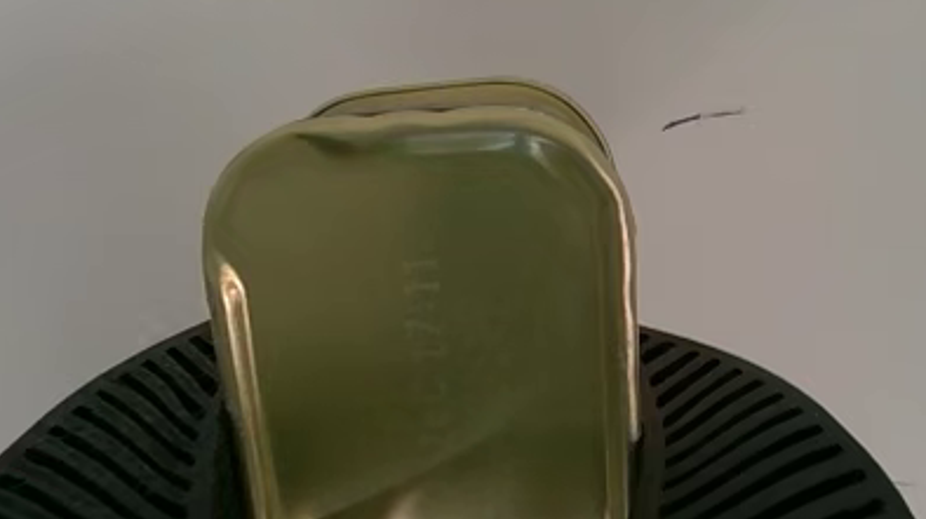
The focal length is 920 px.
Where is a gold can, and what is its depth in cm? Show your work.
Position in the image: (424, 247)
Endpoints: (242, 459), (634, 436)
Size in pixels = sqrt((634 - 242)^2 + (459 - 436)^2) = 393 px
Physical size: about 4.6 cm
Distance = focal length * physical size / size in pixels = 920 * 4.6 / 393 = 10.8 cm
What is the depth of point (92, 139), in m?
0.249
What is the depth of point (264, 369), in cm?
10.5
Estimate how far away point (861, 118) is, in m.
0.250
